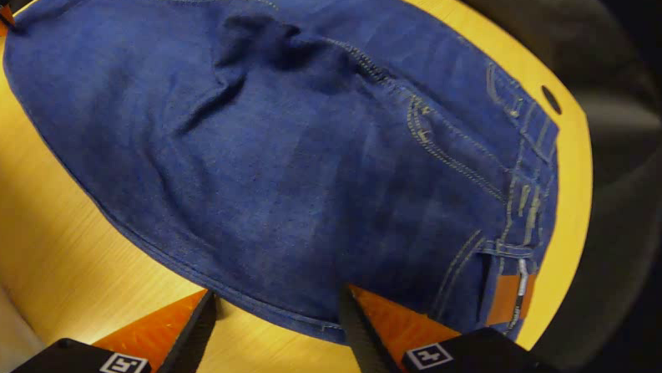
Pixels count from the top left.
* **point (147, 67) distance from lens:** 5.7 inches
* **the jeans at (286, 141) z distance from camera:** 6.2 inches
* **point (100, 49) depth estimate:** 5.3 inches
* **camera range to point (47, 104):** 4.5 inches
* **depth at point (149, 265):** 5.2 inches
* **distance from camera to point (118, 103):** 5.3 inches
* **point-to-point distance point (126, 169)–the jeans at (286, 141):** 4.1 inches
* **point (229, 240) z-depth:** 5.5 inches
